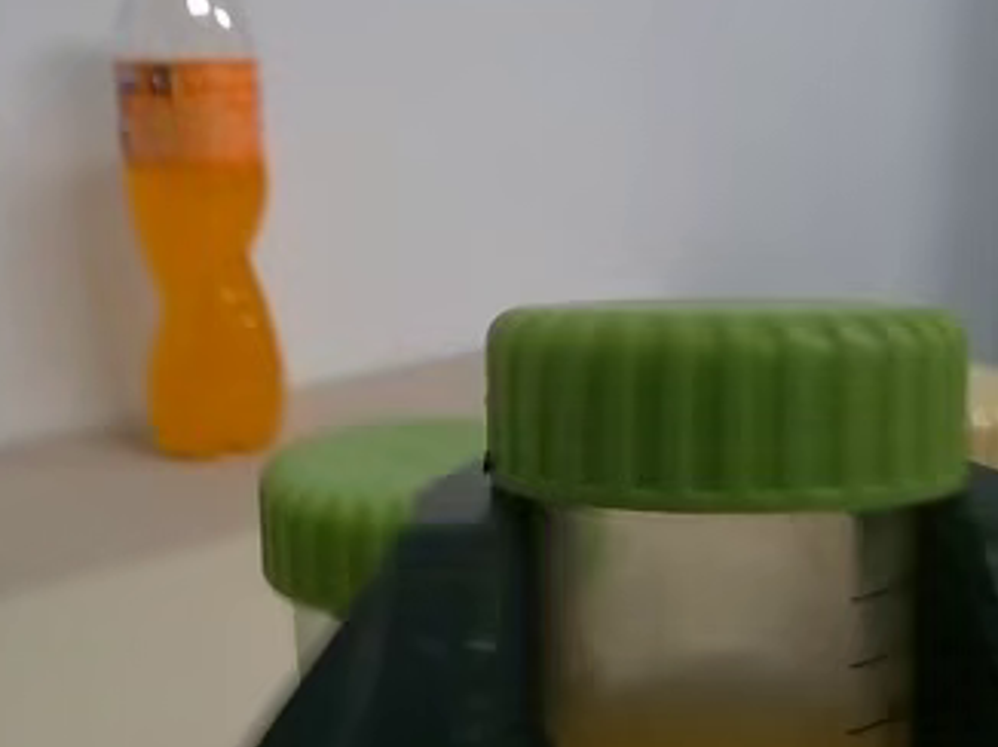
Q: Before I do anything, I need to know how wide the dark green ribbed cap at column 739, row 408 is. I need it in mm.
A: 13 millimeters
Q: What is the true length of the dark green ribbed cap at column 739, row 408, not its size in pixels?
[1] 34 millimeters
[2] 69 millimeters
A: 1
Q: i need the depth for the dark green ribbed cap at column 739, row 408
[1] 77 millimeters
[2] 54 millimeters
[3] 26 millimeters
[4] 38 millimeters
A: 1
